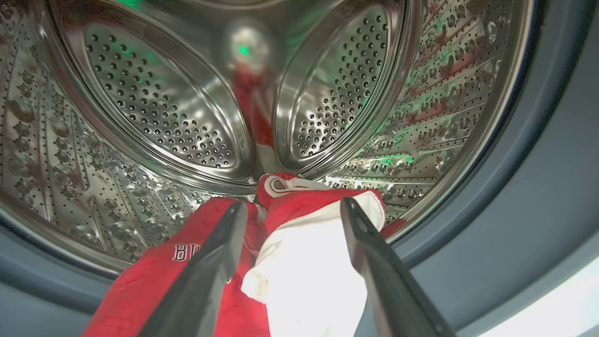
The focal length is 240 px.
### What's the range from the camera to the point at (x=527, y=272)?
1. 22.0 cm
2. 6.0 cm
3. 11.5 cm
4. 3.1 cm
3.

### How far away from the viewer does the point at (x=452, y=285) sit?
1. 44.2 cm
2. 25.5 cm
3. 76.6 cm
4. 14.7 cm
4.

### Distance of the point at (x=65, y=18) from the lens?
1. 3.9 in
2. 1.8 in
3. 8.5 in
3.

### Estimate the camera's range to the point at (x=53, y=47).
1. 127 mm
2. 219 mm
2.

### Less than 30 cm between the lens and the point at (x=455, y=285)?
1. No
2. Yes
2.

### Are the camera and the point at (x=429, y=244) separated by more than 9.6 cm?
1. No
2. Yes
2.

